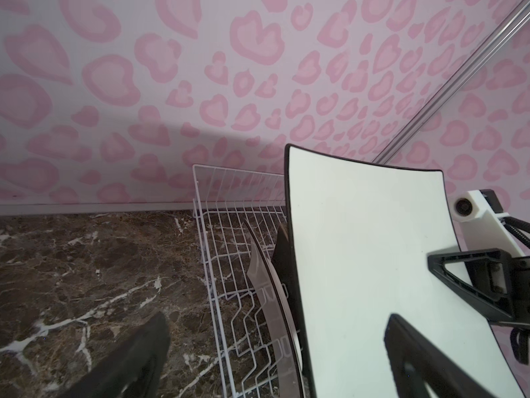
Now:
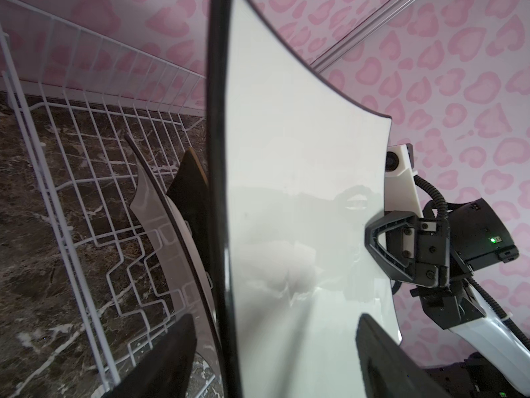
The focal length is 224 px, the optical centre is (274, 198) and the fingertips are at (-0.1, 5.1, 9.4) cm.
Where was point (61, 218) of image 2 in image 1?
[212, 279]
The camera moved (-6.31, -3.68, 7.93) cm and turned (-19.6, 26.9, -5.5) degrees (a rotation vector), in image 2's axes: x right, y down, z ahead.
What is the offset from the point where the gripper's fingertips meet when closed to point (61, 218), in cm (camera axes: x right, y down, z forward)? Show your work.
In image 1: (212, 279)
Lens distortion: small, but non-square pixels can throw off triangulation
Depth by eye ≈ 21.4 cm
Right of the camera = (x - centre x) * depth / focal length = (61 - 274) * 21.4 / 224 = -20.3 cm
Down from the camera = (y - centre y) * depth / focal length = (218 - 198) * 21.4 / 224 = 1.9 cm
From the fingertips = (right, down, depth) - fingertips = (-20.3, 1.9, 21.4) - (-0.1, 5.1, 9.4) = (-20.2, -3.2, 12.0) cm
Between the fingers? no
